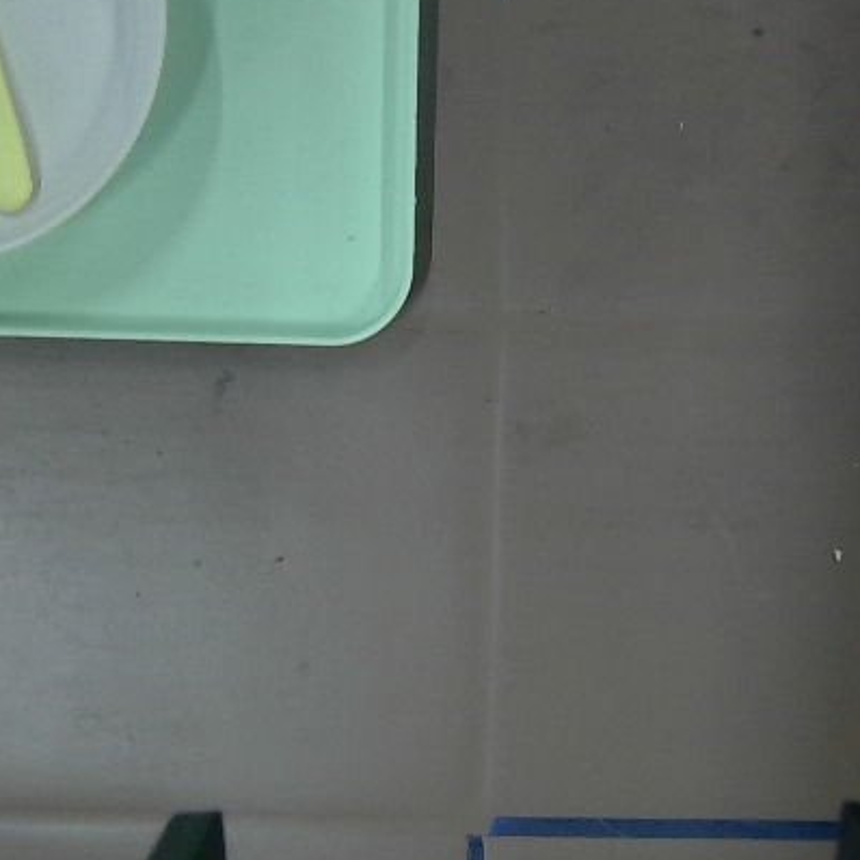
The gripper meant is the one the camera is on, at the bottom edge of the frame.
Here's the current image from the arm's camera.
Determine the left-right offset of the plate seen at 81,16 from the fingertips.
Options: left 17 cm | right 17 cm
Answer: left 17 cm
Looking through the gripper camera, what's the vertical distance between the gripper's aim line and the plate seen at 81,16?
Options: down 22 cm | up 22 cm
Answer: up 22 cm
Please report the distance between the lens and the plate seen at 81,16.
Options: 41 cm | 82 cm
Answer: 41 cm
